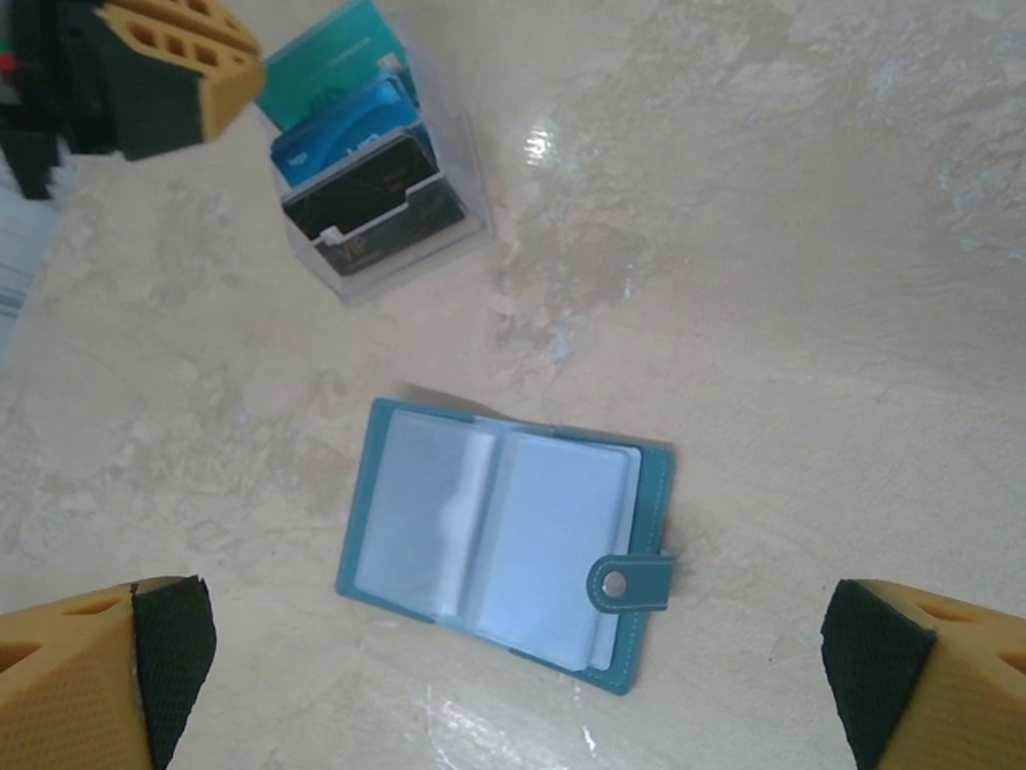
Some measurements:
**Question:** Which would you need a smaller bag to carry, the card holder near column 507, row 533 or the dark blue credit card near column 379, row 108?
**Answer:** the dark blue credit card

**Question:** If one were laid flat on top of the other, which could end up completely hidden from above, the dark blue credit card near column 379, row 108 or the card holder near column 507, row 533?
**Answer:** the dark blue credit card

